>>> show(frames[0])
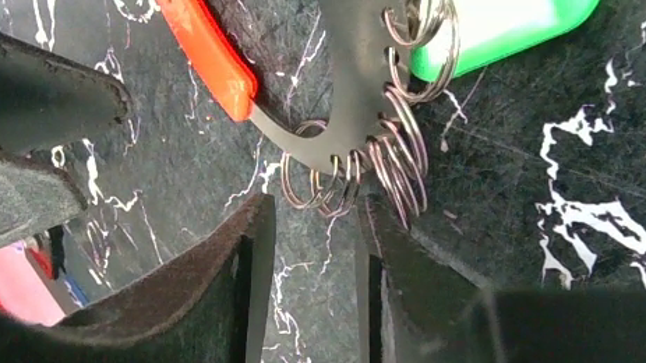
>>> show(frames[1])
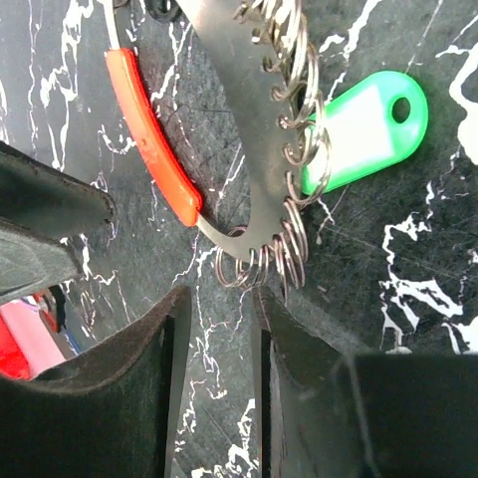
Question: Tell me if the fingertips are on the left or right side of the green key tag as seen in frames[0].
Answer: Left

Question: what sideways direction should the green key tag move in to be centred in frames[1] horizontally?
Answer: Left

